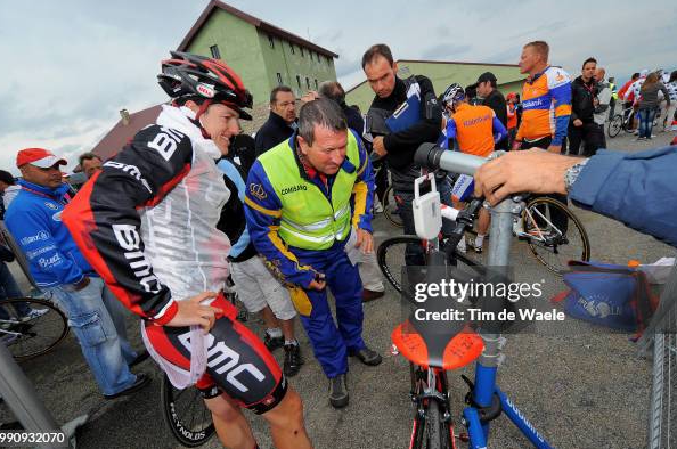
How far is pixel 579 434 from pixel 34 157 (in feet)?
16.0

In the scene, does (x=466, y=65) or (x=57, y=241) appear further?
(x=466, y=65)

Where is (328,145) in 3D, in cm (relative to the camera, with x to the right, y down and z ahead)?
(-6, -50, 203)

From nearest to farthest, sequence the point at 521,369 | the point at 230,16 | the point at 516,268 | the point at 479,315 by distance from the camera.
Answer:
the point at 479,315 → the point at 521,369 → the point at 516,268 → the point at 230,16

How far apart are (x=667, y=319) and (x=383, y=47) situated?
3.16 m

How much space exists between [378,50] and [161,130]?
243 cm

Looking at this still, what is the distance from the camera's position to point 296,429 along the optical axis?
1.78 m

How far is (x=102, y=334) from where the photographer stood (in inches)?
117

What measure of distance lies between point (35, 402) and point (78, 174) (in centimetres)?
2054

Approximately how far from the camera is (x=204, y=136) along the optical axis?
1.68 m

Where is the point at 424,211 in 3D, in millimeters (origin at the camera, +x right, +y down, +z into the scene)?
(248, -38, 923)

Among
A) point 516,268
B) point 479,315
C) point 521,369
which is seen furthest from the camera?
point 516,268

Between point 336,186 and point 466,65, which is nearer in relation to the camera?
point 336,186

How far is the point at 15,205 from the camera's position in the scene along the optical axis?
2.67 metres

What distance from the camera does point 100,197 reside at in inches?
48.2

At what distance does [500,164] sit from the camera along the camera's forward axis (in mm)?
883

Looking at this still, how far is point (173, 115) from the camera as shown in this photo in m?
1.57

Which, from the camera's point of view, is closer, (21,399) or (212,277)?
(212,277)

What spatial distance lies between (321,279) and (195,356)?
3.71ft

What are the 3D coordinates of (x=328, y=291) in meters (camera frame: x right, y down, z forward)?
(-0.13, 0.91, 4.39)

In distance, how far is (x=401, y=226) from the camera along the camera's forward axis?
616 cm

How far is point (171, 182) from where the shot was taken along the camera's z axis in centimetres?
140

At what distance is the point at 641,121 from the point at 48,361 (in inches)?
597
